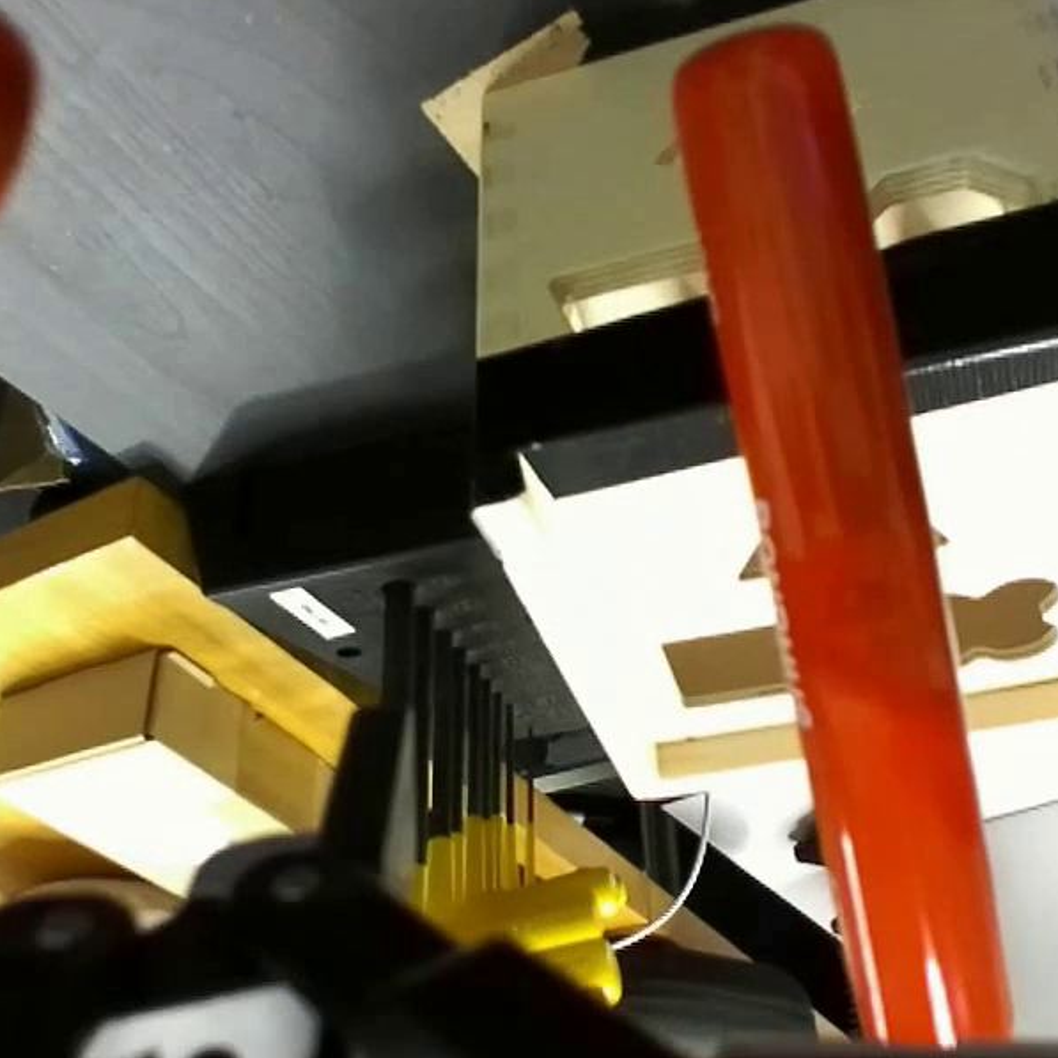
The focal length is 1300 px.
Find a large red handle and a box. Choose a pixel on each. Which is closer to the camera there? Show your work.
Large red handle: at (775, 176), depth: about 14.5 cm
Box: at (137, 757), depth: about 50.7 cm
Compare the depths: 14.5 < 50.7
Closer: large red handle
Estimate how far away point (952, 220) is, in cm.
26.8
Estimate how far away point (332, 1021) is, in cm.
10.0
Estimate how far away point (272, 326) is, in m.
0.42
